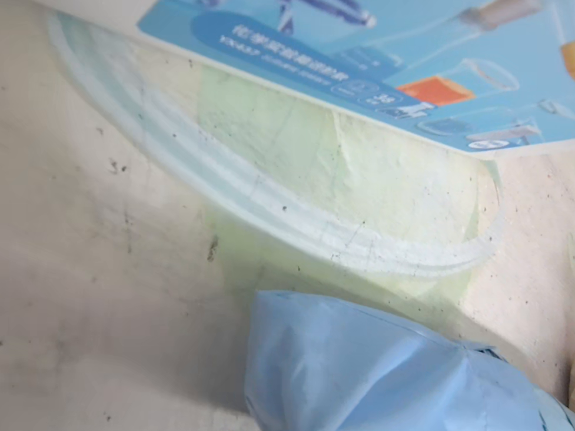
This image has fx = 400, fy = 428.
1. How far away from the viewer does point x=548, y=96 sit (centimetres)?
12.9 cm.
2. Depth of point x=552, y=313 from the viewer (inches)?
12.8 in.
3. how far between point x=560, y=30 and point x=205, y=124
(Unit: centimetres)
9.9 cm.
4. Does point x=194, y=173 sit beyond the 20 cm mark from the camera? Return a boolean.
False
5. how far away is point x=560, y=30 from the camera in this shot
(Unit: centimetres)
9.1 cm.
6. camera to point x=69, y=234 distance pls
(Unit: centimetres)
10.4 cm.
